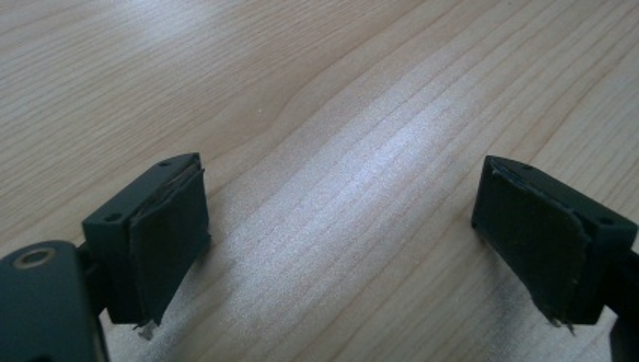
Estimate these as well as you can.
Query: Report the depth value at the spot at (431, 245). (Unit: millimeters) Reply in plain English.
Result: The spot at (431, 245) lies at roughly 100 mm from the camera.
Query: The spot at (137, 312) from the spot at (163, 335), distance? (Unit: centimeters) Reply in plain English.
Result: The spot at (137, 312) and the spot at (163, 335) are 2.9 cm apart.
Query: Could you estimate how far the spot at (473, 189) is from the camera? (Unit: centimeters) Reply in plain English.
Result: From the lens, the spot at (473, 189) is about 10.8 cm away.
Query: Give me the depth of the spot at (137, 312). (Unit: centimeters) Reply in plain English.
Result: The spot at (137, 312) appears at a camera distance of 6.4 cm.
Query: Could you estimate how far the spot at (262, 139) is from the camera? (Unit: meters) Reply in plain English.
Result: The spot at (262, 139) appears at a camera distance of 0.114 m.
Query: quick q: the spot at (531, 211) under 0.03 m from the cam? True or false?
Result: false
